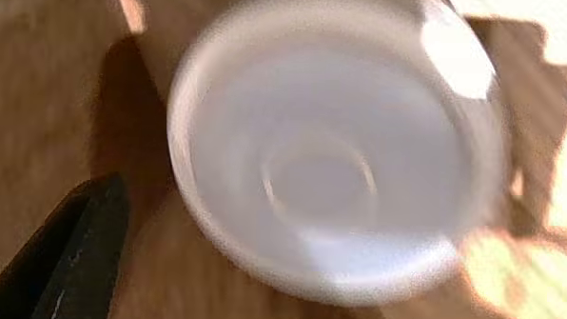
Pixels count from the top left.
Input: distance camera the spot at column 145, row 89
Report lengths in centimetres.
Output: 19.6 cm
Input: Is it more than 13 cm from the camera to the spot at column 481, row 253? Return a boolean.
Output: true
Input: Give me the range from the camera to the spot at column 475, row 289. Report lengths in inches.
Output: 8.3 in
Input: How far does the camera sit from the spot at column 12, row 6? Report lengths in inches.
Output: 5.9 in
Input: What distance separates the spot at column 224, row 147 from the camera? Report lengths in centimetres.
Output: 16.5 cm
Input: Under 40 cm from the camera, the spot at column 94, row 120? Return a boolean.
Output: true
